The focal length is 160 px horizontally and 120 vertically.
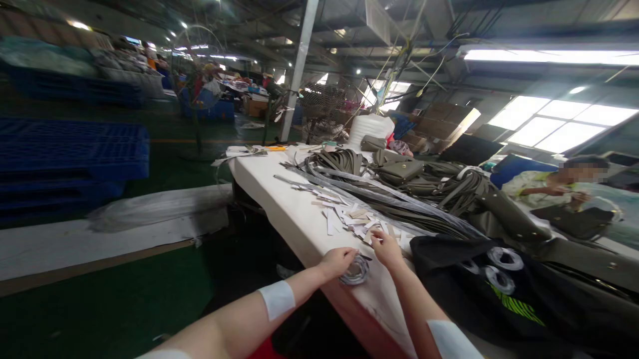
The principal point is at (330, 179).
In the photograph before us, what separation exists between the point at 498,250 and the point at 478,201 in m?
0.357

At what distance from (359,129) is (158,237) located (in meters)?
1.813

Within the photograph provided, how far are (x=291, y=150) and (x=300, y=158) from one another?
104mm

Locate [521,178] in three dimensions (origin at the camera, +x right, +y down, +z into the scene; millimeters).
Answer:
(1737, -11, 1426)

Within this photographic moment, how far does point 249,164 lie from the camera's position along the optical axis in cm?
81.9

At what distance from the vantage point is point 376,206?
0.716 m

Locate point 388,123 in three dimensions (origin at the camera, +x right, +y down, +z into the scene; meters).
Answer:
(0.494, -0.632, 1.327)

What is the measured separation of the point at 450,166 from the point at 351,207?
901 mm

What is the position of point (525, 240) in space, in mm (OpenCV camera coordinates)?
(857, 356, 685)

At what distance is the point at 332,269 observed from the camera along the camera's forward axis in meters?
0.371

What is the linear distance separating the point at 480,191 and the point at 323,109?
1.391 metres

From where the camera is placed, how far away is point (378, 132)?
1.399 m

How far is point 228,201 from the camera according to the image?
1.277m

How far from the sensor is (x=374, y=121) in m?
1.321

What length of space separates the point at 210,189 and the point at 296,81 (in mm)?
1252

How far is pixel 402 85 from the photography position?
6583mm

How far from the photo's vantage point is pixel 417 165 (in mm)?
1021

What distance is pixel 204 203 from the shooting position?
1.230 meters
